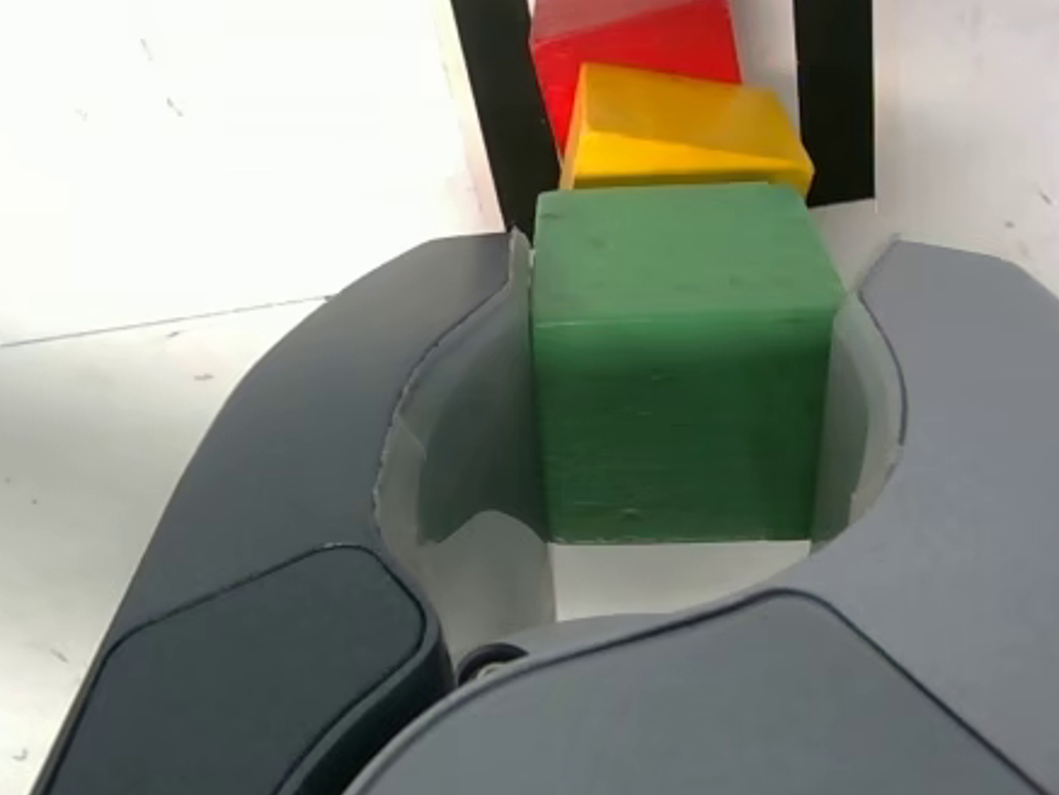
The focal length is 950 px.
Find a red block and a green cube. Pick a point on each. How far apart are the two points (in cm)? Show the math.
Red block: at (657, 15), depth ≈ 18.5 cm
Green cube: at (725, 437), depth ≈ 11.9 cm
Gap in the image plane ≈ 7.5 cm
Depth gap = 18.5 − 11.9 = 6.6 cm
Straight-line distance = √(gap in the image plane² + depth gap²) = √(7.5² + 6.6²) = 10.0 cm
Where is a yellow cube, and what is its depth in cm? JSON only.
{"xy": [645, 124], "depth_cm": 16.3}
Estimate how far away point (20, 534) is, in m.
0.329
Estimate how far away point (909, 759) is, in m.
0.053
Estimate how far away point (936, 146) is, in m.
0.240
